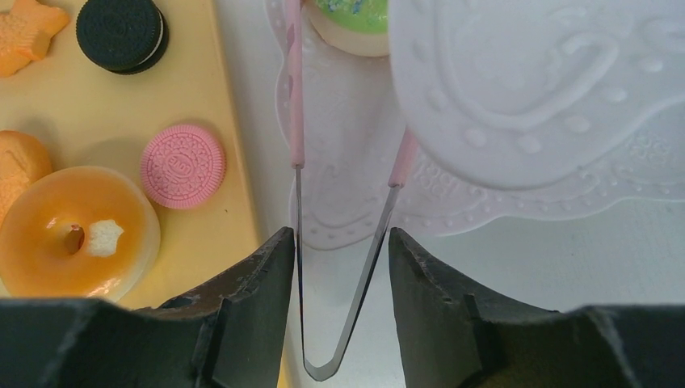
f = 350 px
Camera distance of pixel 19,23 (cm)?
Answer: 18.6
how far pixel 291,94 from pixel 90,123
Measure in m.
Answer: 0.114
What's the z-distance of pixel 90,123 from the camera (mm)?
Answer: 191
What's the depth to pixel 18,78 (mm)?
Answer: 196
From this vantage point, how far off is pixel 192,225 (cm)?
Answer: 18.2
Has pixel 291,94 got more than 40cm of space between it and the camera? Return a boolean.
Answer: False
